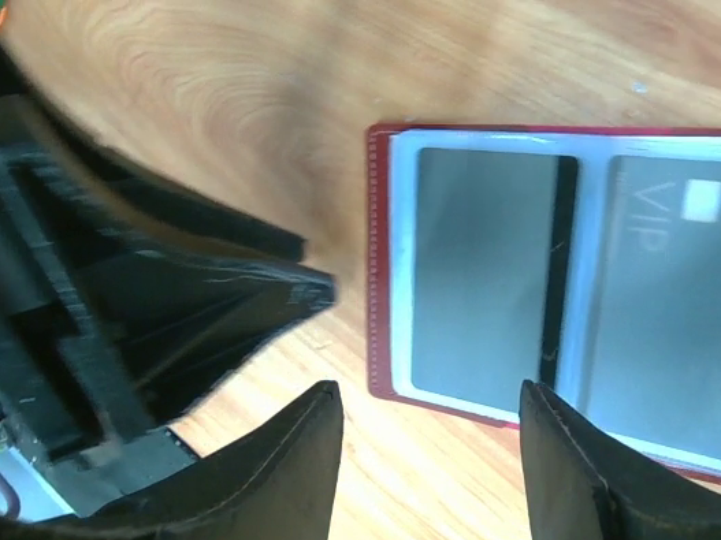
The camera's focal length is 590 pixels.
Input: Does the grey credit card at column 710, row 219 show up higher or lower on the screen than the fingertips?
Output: higher
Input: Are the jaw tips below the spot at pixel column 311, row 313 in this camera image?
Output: yes
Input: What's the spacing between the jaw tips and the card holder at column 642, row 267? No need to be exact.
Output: 8 centimeters
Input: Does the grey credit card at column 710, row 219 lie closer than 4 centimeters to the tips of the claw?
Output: no
